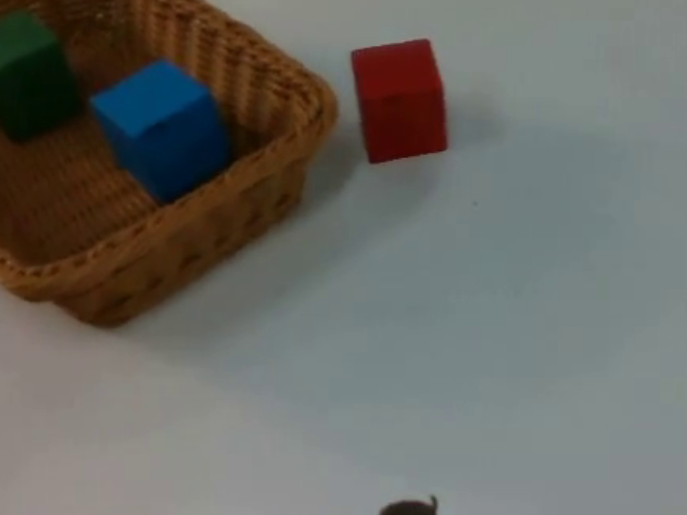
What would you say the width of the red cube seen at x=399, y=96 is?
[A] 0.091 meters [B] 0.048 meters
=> [B] 0.048 meters
